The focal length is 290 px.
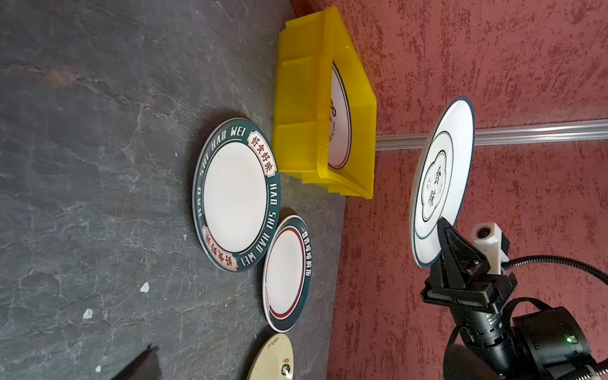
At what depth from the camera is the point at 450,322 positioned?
2.396 feet

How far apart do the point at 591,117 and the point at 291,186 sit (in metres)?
0.773

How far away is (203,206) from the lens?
1.040 feet

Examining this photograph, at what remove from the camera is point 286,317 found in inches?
19.69

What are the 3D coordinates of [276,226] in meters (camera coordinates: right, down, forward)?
(-0.043, 0.053, 0.450)

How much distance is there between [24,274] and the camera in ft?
0.606

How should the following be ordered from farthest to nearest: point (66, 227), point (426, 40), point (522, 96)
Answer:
point (522, 96) → point (426, 40) → point (66, 227)

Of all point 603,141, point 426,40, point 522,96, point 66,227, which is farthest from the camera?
point 603,141

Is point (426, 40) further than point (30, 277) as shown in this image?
Yes

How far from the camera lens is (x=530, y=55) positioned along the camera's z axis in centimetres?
58.2

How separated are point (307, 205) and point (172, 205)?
1.133 feet

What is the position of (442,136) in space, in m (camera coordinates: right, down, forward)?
(0.150, -0.054, 0.317)

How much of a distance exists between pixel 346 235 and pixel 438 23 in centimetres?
56.5

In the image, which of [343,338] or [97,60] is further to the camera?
[343,338]

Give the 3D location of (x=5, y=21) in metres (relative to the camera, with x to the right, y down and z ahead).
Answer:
(-0.180, -0.095, 0.178)

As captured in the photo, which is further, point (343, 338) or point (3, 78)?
point (343, 338)

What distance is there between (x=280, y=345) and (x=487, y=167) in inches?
28.19

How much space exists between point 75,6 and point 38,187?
124 millimetres

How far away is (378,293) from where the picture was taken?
817mm

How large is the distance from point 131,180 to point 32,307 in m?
0.105

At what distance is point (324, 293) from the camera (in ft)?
2.303

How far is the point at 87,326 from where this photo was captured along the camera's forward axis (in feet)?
0.715

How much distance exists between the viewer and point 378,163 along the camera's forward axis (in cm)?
94.9
